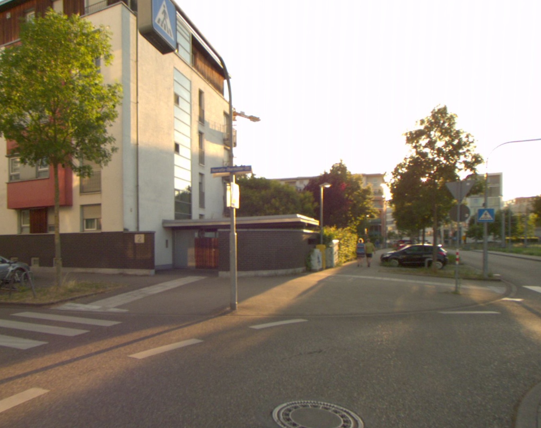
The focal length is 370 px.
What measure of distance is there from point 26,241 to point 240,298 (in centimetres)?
1341

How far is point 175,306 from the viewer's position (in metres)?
9.81

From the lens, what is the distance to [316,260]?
18.5 meters

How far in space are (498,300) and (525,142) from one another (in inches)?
329

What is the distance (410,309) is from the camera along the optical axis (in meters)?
11.0

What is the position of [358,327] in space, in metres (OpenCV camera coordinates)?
(1.88, 2.57, 8.58)

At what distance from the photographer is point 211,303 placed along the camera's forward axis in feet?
34.2

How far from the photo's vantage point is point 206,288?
12563 millimetres

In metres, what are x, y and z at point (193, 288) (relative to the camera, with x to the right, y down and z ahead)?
(-2.86, 2.65, 12.71)

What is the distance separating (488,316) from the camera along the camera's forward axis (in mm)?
10491

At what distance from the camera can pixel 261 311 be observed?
9.77m

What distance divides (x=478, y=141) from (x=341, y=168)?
2633 centimetres

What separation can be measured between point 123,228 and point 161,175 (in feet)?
14.4

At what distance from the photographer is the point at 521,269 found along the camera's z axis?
85.3 ft

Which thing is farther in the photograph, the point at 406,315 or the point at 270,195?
the point at 270,195

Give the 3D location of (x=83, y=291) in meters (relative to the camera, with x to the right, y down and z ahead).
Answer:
(-6.19, 2.53, 10.94)

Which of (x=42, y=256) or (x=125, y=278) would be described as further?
(x=42, y=256)

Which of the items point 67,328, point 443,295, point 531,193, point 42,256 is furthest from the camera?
point 531,193

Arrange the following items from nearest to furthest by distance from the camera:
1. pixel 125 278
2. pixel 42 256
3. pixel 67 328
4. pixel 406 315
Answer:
pixel 67 328
pixel 406 315
pixel 125 278
pixel 42 256

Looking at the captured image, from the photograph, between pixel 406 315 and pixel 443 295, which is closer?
pixel 406 315

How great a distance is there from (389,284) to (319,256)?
4.13 m

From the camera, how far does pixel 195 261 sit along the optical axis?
1891 centimetres

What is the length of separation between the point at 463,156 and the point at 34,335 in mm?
17896
